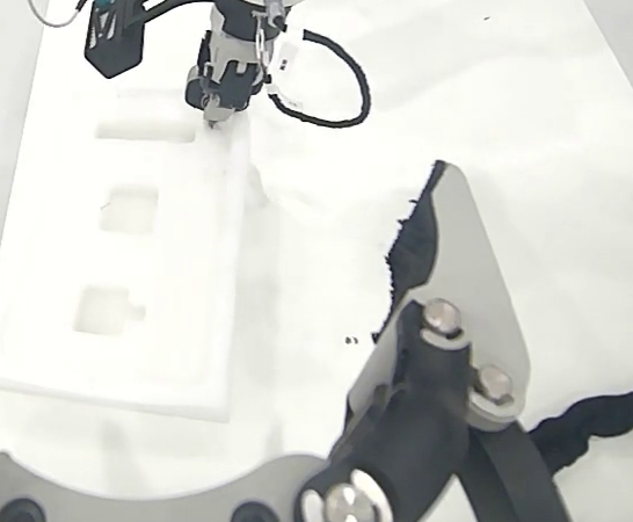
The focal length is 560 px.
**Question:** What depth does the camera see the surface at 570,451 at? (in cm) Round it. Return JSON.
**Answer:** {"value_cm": 44}

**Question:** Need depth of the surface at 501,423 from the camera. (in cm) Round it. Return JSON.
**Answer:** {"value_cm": 10}

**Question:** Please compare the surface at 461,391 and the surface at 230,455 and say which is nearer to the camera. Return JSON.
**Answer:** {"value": "surface at 461,391"}

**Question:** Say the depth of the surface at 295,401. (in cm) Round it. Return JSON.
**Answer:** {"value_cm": 45}

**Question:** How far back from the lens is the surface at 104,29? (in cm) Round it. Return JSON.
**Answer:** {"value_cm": 35}

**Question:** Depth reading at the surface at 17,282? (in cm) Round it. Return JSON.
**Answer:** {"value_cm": 43}

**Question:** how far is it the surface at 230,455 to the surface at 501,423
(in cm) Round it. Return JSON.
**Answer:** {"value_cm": 37}

